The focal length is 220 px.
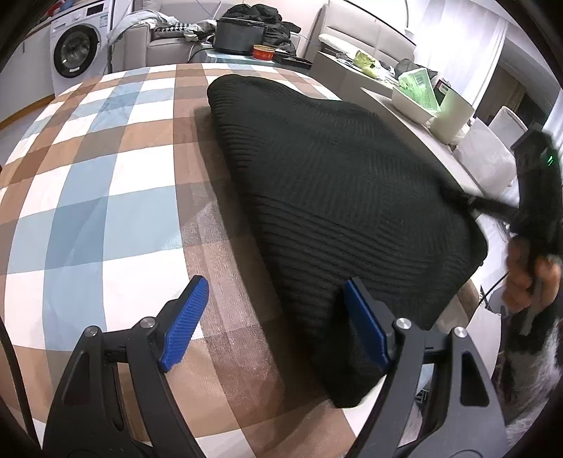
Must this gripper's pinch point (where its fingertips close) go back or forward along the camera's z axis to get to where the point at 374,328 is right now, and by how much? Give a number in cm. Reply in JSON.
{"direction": "back", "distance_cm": 5.5}

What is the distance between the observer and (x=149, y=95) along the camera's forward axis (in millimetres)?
288

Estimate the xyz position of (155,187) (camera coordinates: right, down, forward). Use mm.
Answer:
(-111, -36, 181)

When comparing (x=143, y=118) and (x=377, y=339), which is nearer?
(x=377, y=339)

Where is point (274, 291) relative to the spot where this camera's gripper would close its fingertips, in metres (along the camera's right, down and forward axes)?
(0.000, 0.013, 0.024)

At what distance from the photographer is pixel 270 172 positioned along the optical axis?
17.1cm

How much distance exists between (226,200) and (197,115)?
0.555ft

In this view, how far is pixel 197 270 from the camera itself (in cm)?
14.9

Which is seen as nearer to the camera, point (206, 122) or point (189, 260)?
point (189, 260)

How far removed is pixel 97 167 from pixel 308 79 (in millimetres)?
609

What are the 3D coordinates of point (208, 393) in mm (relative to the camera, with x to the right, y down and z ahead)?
(-41, 102, 101)

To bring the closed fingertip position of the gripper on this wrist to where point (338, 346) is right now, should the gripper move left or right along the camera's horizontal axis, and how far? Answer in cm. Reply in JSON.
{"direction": "right", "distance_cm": 3.6}

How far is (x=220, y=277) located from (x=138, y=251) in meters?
0.067

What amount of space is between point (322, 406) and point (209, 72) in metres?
0.597

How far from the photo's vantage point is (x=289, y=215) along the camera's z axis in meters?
0.151

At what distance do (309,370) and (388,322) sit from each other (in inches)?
3.14

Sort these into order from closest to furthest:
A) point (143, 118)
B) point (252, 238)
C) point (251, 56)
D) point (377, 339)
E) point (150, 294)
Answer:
point (377, 339) → point (150, 294) → point (252, 238) → point (143, 118) → point (251, 56)

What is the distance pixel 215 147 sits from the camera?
234 mm

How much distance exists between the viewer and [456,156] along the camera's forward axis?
1.346ft

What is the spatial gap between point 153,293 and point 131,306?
0.063 ft

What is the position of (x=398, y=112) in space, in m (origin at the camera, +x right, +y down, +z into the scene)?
(0.304, -0.281, 0.429)

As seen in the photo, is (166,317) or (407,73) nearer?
(166,317)

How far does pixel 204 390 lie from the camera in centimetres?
10.1

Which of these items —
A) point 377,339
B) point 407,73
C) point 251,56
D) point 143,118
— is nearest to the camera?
point 377,339

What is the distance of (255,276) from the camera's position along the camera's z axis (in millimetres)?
158

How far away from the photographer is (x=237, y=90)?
236 mm

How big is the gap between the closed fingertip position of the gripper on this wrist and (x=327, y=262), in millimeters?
35
